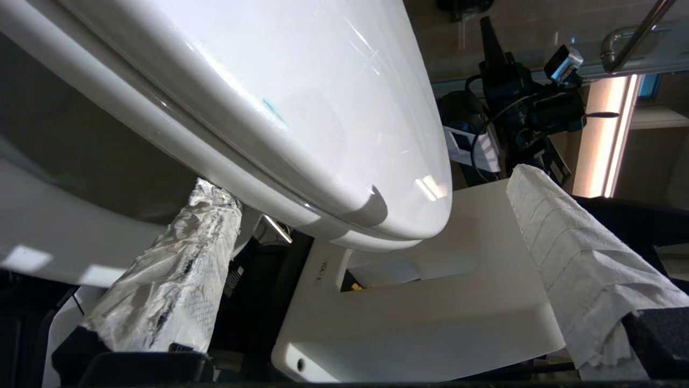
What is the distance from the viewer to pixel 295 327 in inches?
14.40

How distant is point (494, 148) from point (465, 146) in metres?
0.060

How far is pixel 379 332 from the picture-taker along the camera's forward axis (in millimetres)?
311

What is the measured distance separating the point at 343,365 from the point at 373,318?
2.95 inches

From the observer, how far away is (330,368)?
370 millimetres

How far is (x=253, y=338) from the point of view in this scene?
430 millimetres

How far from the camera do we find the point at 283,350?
34.8cm

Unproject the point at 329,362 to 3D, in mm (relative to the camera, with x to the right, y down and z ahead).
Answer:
(-16, 171, 361)

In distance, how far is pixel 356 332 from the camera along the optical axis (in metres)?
0.323

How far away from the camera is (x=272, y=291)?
0.459 m

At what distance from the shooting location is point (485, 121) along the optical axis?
2.169 ft

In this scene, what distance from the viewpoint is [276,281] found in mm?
464

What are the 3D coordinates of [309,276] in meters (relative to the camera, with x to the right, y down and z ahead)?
(-0.043, 0.095, 0.424)

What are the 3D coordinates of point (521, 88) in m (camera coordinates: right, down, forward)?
(0.320, -0.197, 0.631)
